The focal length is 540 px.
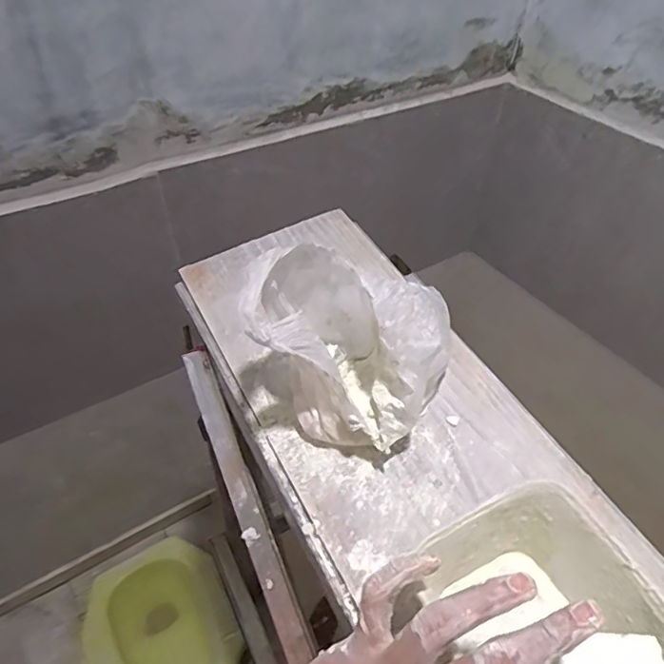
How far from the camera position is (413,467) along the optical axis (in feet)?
1.421

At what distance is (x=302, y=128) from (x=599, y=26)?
59.8 centimetres

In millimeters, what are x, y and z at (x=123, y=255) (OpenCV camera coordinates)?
(-396, -145, 1025)

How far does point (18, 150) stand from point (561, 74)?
101.6 centimetres

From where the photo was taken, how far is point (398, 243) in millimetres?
1394

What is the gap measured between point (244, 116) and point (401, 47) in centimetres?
34.9

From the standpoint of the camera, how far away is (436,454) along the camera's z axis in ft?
1.445

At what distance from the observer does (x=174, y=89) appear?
853 mm

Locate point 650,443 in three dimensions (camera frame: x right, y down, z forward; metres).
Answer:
(0.700, 0.246, 1.188)

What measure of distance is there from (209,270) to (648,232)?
919 millimetres

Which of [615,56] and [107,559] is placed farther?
[107,559]

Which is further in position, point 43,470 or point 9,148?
point 43,470

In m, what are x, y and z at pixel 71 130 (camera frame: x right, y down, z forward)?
(-0.394, -0.305, 0.819)

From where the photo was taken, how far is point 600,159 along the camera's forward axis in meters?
1.100

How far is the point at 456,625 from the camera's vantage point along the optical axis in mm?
254

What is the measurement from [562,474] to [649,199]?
2.786 ft

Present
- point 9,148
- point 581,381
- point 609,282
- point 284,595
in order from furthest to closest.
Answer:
1. point 581,381
2. point 609,282
3. point 9,148
4. point 284,595

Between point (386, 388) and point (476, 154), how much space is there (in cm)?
100.9

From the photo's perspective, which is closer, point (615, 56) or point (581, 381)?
point (615, 56)

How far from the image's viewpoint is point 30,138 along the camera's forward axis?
2.599ft

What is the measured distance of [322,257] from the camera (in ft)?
1.322

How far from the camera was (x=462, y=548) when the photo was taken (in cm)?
34.9

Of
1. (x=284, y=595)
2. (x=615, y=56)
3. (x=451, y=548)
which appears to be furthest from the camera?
(x=615, y=56)
